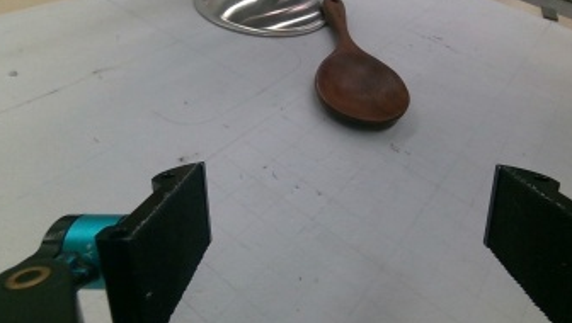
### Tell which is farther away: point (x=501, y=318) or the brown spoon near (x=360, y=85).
The brown spoon near (x=360, y=85).

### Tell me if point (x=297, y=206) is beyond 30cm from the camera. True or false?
False.

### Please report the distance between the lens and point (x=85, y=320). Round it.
17cm.

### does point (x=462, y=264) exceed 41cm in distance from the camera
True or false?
False.

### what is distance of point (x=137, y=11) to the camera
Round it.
37cm.

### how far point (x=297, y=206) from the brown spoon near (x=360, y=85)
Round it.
12cm.

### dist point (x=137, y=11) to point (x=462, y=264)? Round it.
36cm.

